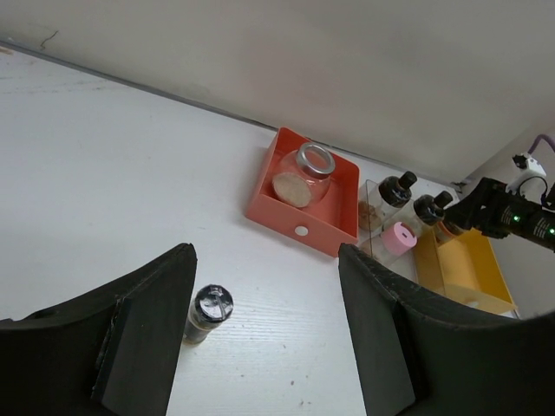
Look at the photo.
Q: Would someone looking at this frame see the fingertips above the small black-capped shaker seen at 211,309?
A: yes
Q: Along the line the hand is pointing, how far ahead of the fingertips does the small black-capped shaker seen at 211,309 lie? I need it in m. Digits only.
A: 0.059
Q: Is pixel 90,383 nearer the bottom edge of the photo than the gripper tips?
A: yes
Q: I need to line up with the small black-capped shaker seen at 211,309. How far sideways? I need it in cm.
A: 6.4 to the left
